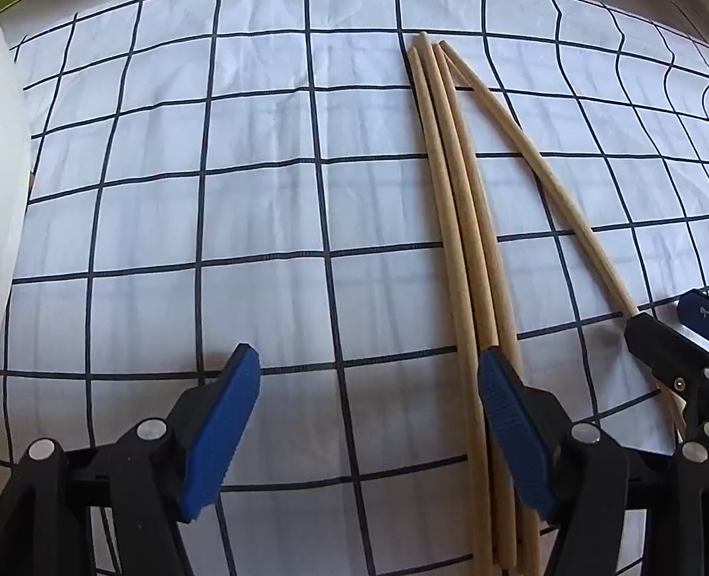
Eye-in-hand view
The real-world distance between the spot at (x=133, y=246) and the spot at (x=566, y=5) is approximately 258 mm.
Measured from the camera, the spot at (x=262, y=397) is 128 mm away.
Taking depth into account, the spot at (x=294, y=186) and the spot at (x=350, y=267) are 38 mm apart.
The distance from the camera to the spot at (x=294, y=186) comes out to 149 mm.
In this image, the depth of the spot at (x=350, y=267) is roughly 143 mm.
